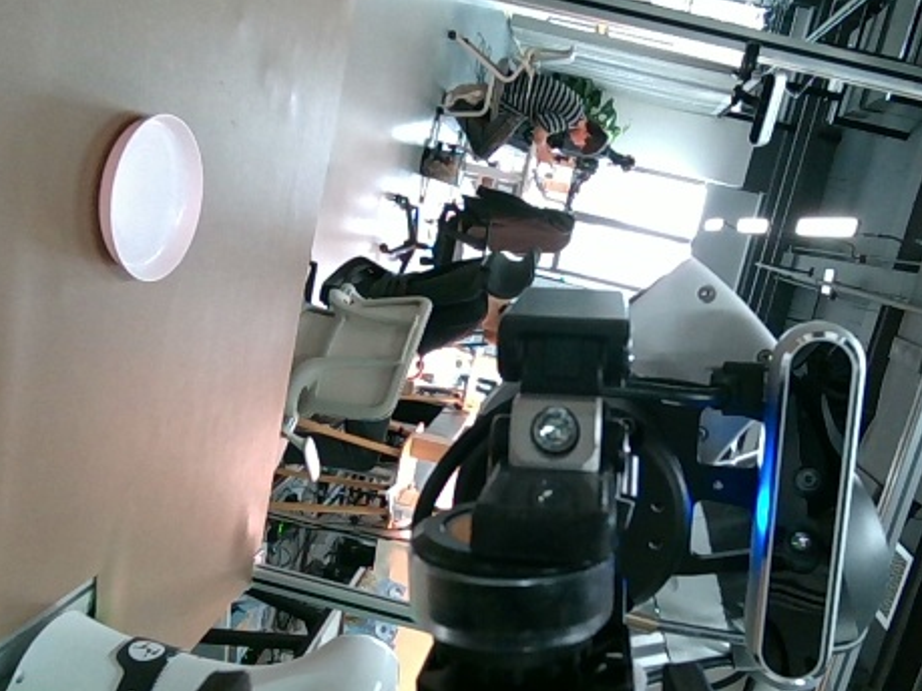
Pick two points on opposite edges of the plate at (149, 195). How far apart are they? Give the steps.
Actual size ≈ 18.2 cm
Opposite edges: (150, 117), (150, 280)
Apparent size = 280 − 117 = 163 px
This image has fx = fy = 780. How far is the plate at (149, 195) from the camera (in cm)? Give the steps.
Distance = focal length × actual size / apparent size = 780 × 18.2 / 163 = 87.1 cm
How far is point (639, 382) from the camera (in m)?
0.256
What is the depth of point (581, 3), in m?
1.298
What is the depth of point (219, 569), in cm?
138.6
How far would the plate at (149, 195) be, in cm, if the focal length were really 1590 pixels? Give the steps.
Distance = focal length × actual size / apparent size = 1590 × 18.2 / 163 = 177.5 cm
